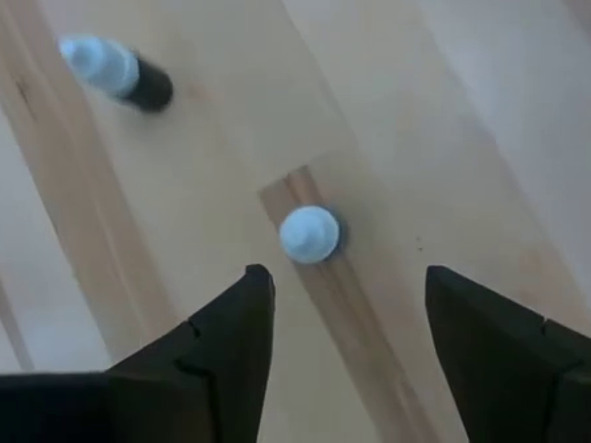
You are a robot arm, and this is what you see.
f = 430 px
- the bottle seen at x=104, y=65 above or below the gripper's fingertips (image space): above
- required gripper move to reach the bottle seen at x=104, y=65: 78 mm left, 51 mm up, 51 mm forward
